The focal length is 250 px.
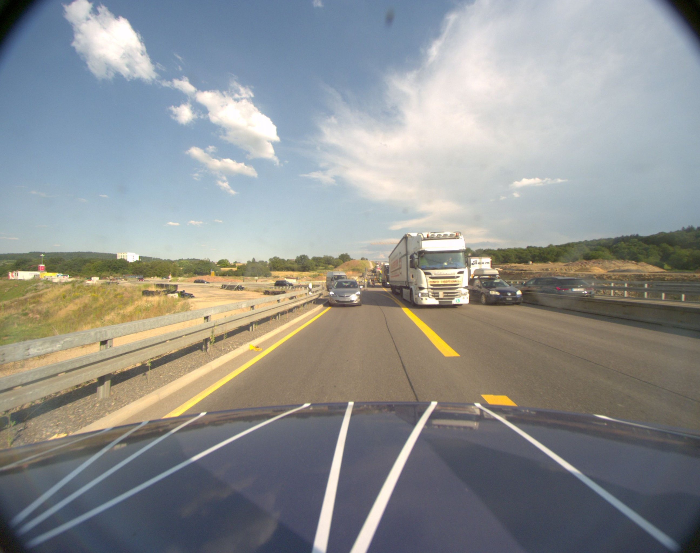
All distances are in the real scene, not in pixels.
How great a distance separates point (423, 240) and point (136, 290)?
176 ft

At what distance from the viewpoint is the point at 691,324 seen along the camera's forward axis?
6351 mm

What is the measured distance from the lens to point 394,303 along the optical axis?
1501 cm

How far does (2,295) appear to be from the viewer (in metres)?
63.7

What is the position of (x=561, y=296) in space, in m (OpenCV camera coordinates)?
(10.18, 0.86, 11.90)

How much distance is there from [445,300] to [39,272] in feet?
413

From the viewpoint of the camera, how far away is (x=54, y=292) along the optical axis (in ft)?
188

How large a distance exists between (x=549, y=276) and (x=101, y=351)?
46587 mm

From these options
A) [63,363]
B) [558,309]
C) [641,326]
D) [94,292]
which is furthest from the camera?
[94,292]

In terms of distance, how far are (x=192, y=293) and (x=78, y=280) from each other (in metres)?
45.5

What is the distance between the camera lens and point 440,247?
38.3ft

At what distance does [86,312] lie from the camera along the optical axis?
4031 centimetres

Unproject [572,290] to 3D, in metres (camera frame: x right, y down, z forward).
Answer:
(10.07, 0.50, 11.17)

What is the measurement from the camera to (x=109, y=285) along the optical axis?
174ft

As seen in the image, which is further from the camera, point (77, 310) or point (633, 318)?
point (77, 310)

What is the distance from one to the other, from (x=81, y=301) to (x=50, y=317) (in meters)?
4.64

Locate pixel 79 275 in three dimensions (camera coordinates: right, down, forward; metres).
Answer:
(-82.52, -1.11, 74.64)

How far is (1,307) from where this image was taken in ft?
174

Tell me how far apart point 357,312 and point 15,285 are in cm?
10867

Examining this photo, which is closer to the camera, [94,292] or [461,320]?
[461,320]

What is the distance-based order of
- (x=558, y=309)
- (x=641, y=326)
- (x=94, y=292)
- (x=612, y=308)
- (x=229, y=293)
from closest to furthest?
(x=641, y=326) → (x=612, y=308) → (x=558, y=309) → (x=229, y=293) → (x=94, y=292)

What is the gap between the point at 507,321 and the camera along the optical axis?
869cm
